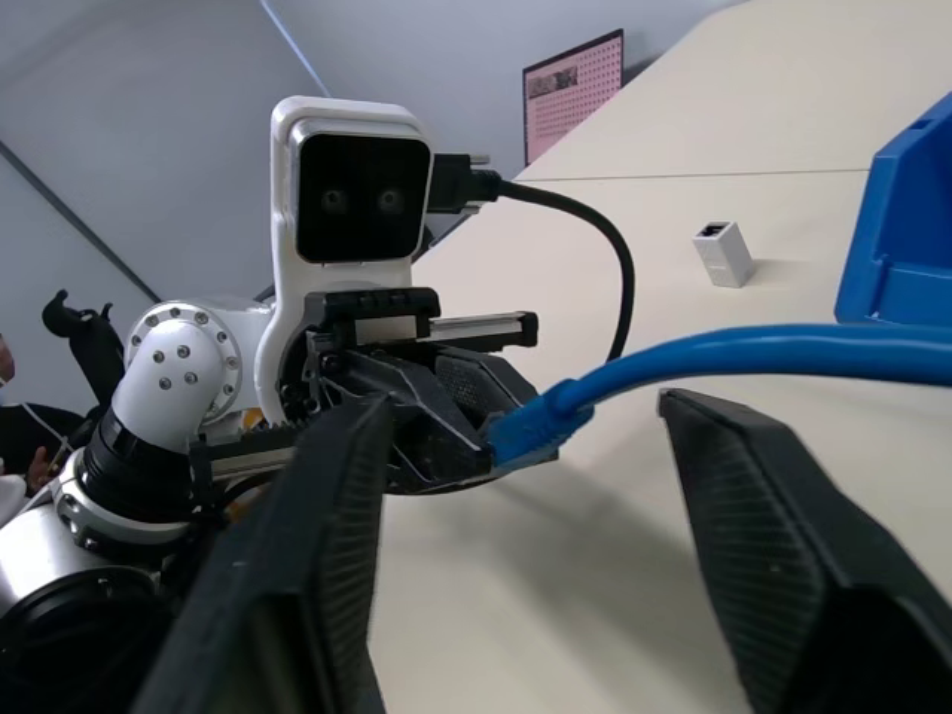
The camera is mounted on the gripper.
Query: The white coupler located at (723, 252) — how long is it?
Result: 4 cm
